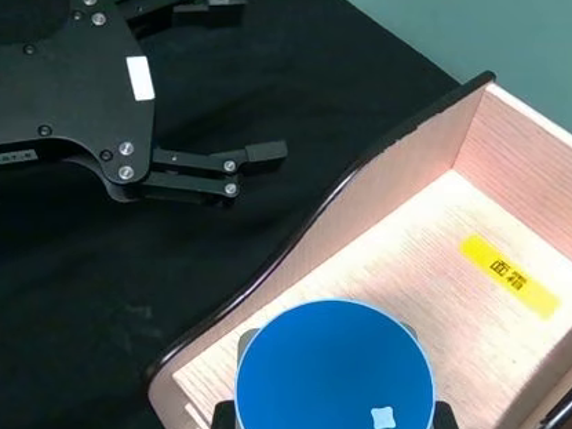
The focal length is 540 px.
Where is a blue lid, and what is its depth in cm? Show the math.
Pixel: (334, 386)
Endpoints: (236, 395), (434, 395)
Size in the image = 434 - 236 = 198 px
Real size: about 4.6 cm
Distance from the camera = focal length * real size / size in the image = 540 * 4.6 / 198 = 12.5 cm
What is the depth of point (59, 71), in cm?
21.7
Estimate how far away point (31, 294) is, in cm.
31.7
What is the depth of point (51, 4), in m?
0.47
